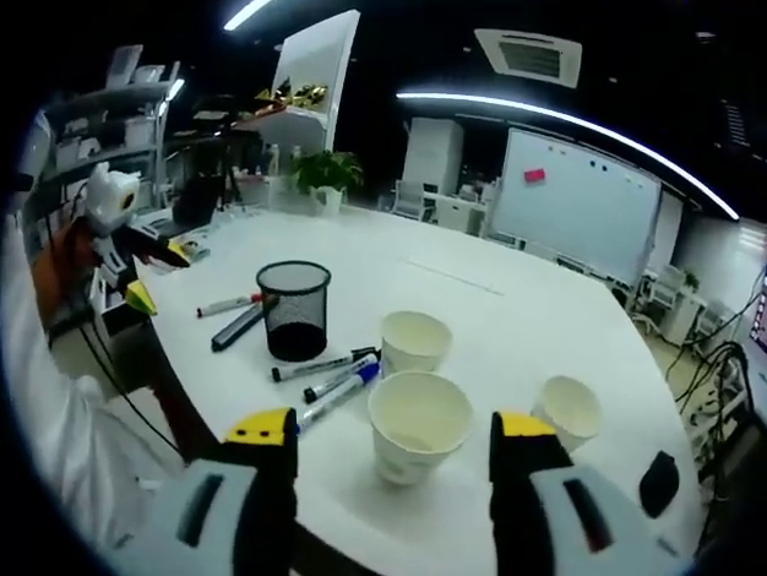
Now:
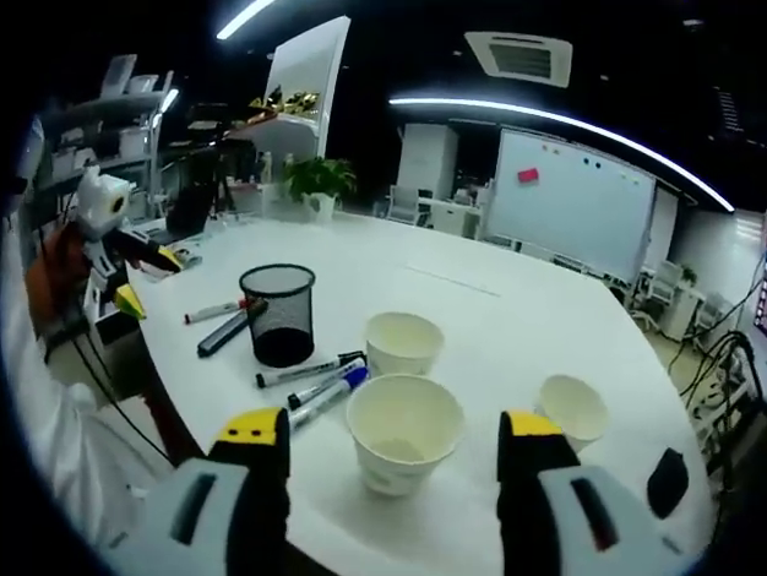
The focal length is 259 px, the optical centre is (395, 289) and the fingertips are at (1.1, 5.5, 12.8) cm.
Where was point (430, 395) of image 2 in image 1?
[441, 391]
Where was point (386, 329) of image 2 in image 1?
[400, 327]
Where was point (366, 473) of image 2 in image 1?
[381, 462]
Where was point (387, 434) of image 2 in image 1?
[402, 426]
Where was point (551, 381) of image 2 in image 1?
[552, 382]
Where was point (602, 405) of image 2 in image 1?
[598, 405]
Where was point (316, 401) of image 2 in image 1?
[331, 395]
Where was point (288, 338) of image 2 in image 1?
[301, 333]
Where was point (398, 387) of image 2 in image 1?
[412, 383]
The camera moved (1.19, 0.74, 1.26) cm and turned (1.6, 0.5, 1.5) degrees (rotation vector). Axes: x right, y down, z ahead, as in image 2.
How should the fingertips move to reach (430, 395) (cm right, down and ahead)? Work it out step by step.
Same point in image 1: (441, 391)
Lens distortion: too large to triangulate
Depth ≈ 17.3 cm
Right of the camera ≈ 2.5 cm
Down from the camera ≈ 7.6 cm
Offset = (right, down, depth) - fingertips = (2.5, 7.6, 17.3) - (1.1, 5.5, 12.8) = (1.4, 2.1, 4.5) cm
Between the fingers? no
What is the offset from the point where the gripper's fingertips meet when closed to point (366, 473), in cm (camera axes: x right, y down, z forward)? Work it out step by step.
Same point in image 1: (381, 462)
Lens distortion: too large to triangulate
Depth ≈ 14.4 cm
Right of the camera ≈ -1.9 cm
Down from the camera ≈ 12.7 cm
Offset = (right, down, depth) - fingertips = (-1.9, 12.7, 14.4) - (1.1, 5.5, 12.8) = (-3.0, 7.2, 1.6) cm
Between the fingers? no
